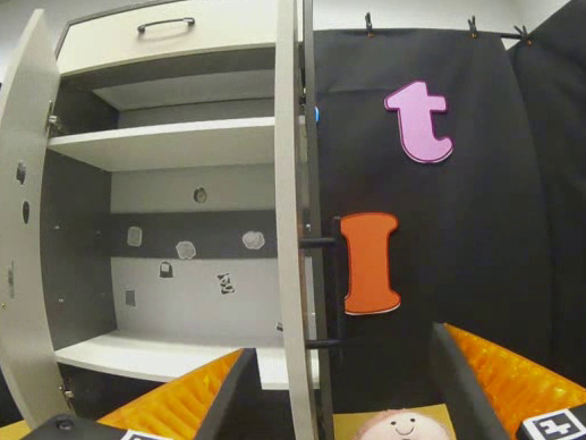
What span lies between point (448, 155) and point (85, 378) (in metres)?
0.69

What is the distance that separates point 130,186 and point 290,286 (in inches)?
17.91

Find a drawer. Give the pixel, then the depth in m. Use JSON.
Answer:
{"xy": [167, 23], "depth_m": 0.364}

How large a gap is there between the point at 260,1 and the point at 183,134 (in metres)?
0.20

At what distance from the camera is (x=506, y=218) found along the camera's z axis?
21.67 inches

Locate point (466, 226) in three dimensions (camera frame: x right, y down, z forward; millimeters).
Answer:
(293, 16, 568)

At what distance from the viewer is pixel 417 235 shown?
1.934 feet

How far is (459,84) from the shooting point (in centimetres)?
59.1

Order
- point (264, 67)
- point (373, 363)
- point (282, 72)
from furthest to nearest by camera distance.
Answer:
1. point (373, 363)
2. point (264, 67)
3. point (282, 72)

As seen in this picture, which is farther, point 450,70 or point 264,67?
point 450,70

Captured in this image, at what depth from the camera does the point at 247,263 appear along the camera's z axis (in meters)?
0.53

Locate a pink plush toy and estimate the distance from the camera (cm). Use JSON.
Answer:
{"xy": [402, 439], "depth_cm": 38.2}

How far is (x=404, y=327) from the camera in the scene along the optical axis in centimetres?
58.8

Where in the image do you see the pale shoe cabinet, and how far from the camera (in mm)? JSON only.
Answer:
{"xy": [170, 150], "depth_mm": 423}

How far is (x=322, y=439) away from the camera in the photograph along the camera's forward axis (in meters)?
0.33

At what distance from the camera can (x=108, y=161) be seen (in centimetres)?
46.8

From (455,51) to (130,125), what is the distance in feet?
2.07

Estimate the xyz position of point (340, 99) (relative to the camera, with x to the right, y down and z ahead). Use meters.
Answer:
(0.085, -0.251, 0.629)

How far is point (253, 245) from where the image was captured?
20.93 inches

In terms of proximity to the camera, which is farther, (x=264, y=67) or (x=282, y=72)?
(x=264, y=67)
